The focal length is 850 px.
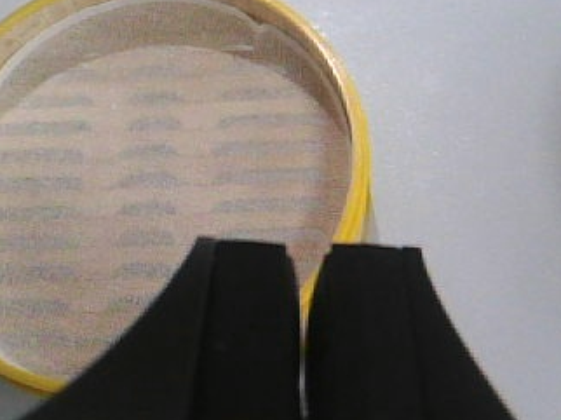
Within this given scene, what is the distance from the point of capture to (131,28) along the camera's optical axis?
469mm

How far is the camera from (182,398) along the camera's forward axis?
82mm

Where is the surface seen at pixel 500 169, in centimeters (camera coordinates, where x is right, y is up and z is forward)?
(11.7, 2.1, 44.9)

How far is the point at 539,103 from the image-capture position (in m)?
0.46

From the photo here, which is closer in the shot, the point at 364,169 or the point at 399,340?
the point at 399,340

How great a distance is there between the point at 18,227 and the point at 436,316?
0.37 metres

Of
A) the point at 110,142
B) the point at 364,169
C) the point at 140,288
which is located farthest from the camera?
the point at 110,142

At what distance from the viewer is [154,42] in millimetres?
469

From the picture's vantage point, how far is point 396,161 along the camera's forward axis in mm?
459

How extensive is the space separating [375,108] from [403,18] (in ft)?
0.20

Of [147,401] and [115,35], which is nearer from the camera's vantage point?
[147,401]

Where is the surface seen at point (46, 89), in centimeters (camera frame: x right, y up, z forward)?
(-12.8, 6.6, 46.6)

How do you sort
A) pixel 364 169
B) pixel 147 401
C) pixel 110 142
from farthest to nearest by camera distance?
pixel 110 142
pixel 364 169
pixel 147 401

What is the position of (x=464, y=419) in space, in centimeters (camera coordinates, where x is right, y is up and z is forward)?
(1.7, -2.0, 8.3)

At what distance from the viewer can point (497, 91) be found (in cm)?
46.6

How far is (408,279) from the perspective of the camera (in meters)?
0.11

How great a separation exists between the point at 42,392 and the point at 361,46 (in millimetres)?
251

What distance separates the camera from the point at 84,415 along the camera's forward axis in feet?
0.26

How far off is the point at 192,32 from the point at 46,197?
11.7cm

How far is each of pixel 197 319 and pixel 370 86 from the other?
15.53 inches

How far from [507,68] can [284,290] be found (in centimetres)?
39.7

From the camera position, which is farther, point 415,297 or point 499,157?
point 499,157

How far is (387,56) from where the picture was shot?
48.2 cm
